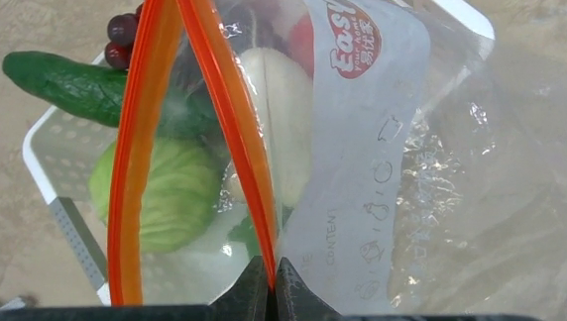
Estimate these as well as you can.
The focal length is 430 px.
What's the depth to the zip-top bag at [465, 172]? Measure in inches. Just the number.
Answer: 12.1
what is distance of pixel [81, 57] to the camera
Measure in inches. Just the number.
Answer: 17.8
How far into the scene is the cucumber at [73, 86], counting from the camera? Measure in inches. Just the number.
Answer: 11.4
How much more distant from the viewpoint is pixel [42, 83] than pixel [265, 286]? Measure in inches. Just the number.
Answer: 7.4
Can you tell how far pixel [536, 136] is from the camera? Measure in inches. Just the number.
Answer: 11.8
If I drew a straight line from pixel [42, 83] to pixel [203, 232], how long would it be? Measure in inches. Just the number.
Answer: 6.1
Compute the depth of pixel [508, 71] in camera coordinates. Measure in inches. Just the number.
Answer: 12.4
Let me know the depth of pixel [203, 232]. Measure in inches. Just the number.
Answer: 12.7
